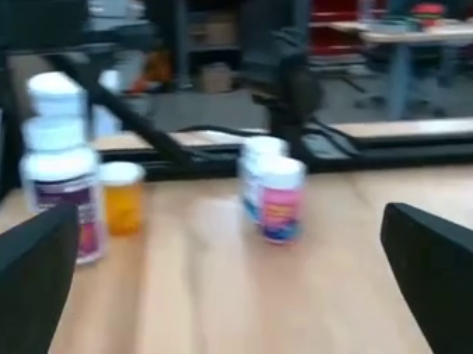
1. Suppose the image is mirrored so that its top and bottom trade places. Is the white bottle @ (x=59, y=163) then on the left or right side?
left
2. Hit the white cap @ (x=49, y=133) from its right side, as seen in the image: would it move toward the picture's middle?
no
